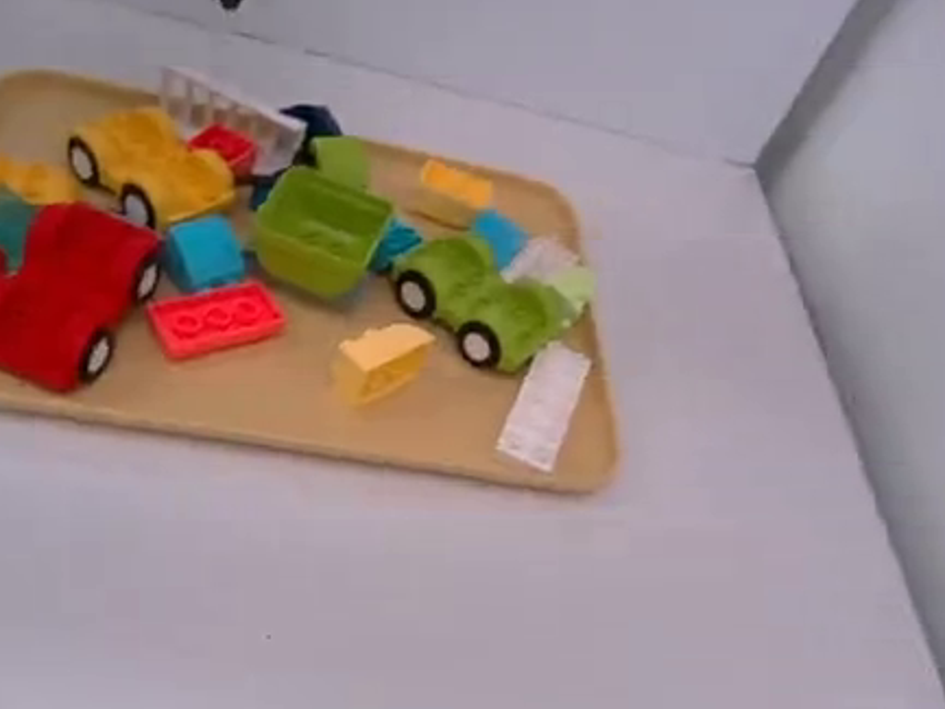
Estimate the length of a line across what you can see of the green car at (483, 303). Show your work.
Physical size ≈ 9.4 cm
Opposite edges: (413, 249), (541, 348)
Apparent size = √((541 - 413)² + (348 - 249)²) = 162 px
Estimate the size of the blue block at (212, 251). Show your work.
Physical size ≈ 3.9 cm
Opposite edges: (166, 262), (238, 246)
Apparent size = √((238 - 166)² + (262 - 246)²) = 74 px
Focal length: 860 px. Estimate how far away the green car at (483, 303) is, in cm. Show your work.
Distance from the camera = focal length · physical size / apparent size = 860 · 9.4 / 162 = 49.9 cm
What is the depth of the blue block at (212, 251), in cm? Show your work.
Distance from the camera = focal length · physical size / apparent size = 860 · 3.9 / 74 = 45.3 cm
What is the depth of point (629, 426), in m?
0.499
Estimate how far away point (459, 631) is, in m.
0.388
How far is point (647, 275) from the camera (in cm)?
59.5
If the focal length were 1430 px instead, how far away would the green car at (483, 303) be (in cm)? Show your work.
Distance from the camera = focal length · physical size / apparent size = 1430 · 9.4 / 162 = 83.0 cm
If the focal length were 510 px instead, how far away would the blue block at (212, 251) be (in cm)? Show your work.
Distance from the camera = focal length · physical size / apparent size = 510 · 3.9 / 74 = 26.9 cm
